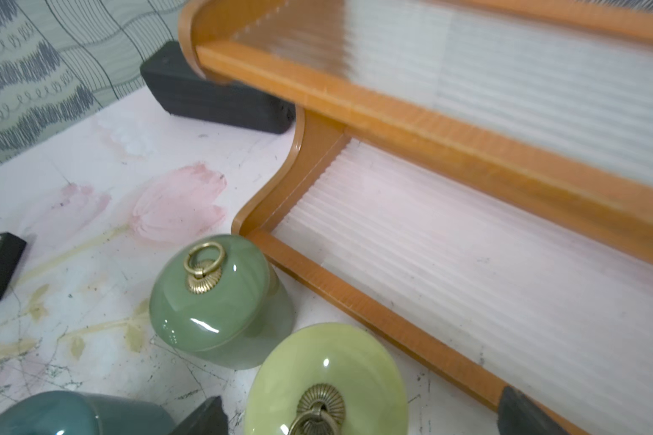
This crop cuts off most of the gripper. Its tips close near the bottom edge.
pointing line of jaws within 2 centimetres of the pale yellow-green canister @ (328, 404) no
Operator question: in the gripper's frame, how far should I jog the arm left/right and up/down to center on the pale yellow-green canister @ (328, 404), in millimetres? Move 15 millimetres left and 27 millimetres down.
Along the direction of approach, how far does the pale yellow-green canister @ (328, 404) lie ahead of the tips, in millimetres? Still 22 millimetres.
